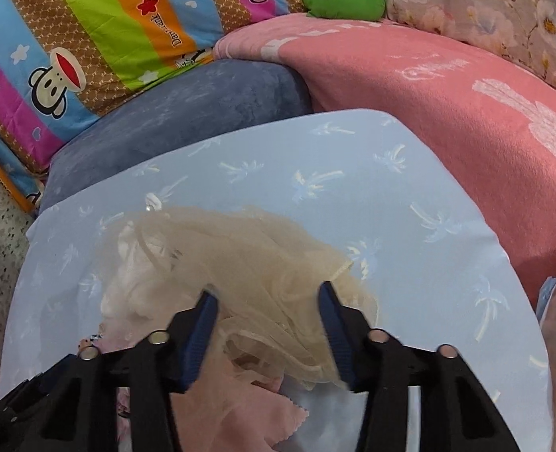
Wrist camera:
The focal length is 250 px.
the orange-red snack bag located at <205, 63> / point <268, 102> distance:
no orange-red snack bag in view
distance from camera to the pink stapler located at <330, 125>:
no pink stapler in view
sensor-to-point <79, 230> distance:
26.6 cm
pink blanket in view:
YES
point <449, 301> depth estimate:
14.0 cm
